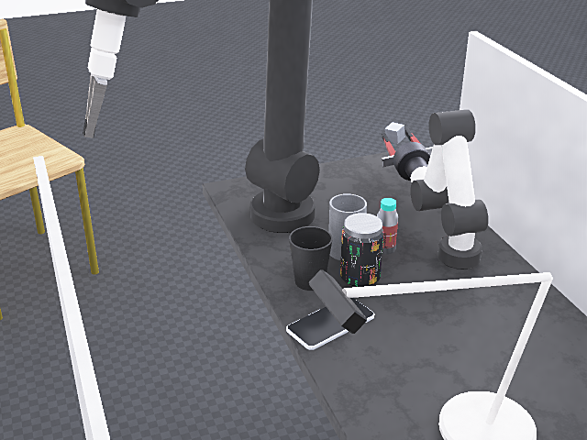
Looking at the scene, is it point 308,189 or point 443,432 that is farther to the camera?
point 308,189

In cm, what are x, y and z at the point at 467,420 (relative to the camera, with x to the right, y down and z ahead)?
(26.3, 30.3, 121.4)

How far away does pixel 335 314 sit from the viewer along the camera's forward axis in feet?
3.041

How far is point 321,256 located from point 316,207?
32.2 centimetres

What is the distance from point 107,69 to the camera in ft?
4.032

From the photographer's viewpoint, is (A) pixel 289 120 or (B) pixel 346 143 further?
(B) pixel 346 143

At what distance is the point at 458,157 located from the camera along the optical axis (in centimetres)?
153.9

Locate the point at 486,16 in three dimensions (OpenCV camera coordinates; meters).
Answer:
(1.322, -1.391, 5.500)

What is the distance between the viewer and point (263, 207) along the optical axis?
1711 millimetres

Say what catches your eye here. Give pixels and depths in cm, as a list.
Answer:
- phone [321,326]: 141.6 cm
- jar [361,249]: 147.7 cm

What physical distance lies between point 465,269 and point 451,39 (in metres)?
3.790

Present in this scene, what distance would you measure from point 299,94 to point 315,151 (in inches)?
86.31

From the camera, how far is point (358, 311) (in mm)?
919

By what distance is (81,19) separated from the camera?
17.777 ft

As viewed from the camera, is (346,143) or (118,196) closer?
(118,196)

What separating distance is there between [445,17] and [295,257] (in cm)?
437.5

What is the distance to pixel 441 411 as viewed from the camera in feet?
4.053

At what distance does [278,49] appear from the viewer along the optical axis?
5.006ft
